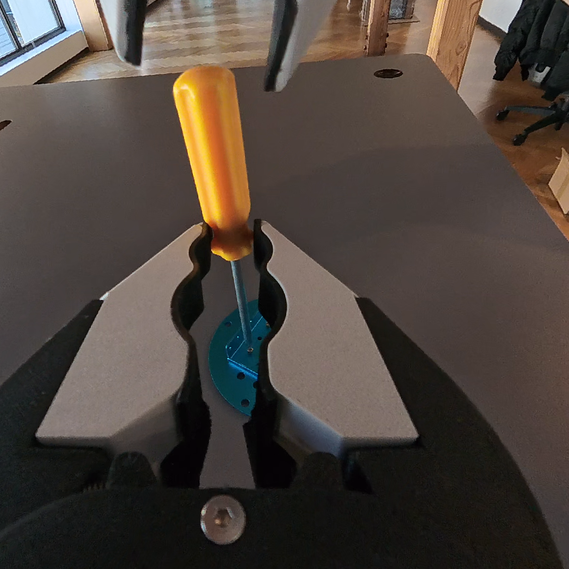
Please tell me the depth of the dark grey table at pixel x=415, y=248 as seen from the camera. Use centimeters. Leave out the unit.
27
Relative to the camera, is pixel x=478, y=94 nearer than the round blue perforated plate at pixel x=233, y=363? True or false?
false
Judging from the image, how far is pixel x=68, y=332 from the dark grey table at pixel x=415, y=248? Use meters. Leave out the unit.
0.23
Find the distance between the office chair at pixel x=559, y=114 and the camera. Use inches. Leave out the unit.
103
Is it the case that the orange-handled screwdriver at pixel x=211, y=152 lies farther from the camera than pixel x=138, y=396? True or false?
true
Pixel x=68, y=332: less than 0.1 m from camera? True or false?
true
